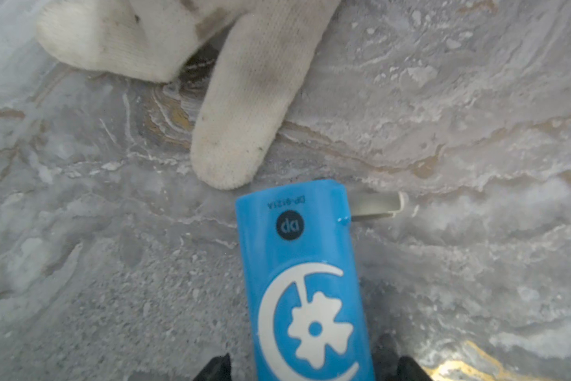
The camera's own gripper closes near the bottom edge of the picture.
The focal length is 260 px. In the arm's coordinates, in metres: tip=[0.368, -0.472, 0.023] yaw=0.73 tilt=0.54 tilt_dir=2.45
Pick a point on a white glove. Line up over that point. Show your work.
White glove: pixel (133, 38)
Going straight down, the gripper lands at: (314, 366)
Offset right in the picture ≈ -0.073 m
Offset up in the picture ≈ 0.120 m
Picture right, in the arm's axes = (cos(yaw), sin(yaw)) = (cos(0.73), sin(0.73)) = (0.745, 0.667)
Picture up, in the arm's axes = (-sin(yaw), cos(yaw)) = (-0.667, 0.745)
Move = offset right × picture right + offset up × picture up = -0.073 × (0.745, 0.667) + 0.120 × (-0.667, 0.745) = (-0.134, 0.041) m
New position = tip + move = (0.368, -0.472) + (-0.134, 0.041) = (0.234, -0.431) m
Distance to move = √((-0.134)² + 0.041²) = 0.140 m
Lined up before the move (within 0.02 m)? 0.140 ≥ 0.02, so no
